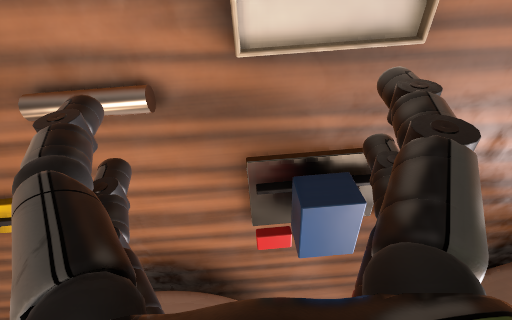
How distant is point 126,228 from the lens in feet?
0.356

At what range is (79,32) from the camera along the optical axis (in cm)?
23.5

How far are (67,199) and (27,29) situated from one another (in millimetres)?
267

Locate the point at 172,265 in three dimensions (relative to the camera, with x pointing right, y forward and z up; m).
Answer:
(-0.146, 0.448, -0.184)

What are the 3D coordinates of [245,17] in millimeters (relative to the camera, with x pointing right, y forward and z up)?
(-9, 228, 127)

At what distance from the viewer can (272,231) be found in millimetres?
287

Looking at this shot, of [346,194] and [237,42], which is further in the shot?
[346,194]

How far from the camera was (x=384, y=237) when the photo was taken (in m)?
0.052

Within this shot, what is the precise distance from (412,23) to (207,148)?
0.810ft

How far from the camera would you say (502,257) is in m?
0.502

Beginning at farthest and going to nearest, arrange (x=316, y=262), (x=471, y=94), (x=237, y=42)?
(x=316, y=262), (x=471, y=94), (x=237, y=42)

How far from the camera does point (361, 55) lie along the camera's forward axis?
26.3cm

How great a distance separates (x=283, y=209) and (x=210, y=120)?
0.543 feet

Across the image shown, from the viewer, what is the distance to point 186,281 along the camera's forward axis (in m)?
0.479

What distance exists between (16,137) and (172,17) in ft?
0.750

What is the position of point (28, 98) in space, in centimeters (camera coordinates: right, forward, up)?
(-21.8, 24.6, 5.9)

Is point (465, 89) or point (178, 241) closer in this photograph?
point (465, 89)

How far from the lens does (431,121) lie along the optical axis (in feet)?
0.255

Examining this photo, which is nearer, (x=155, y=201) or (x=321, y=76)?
(x=321, y=76)

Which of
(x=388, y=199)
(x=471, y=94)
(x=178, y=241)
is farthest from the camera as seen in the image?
(x=178, y=241)

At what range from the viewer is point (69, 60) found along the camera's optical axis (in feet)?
0.813

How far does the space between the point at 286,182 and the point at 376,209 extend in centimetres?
22.6
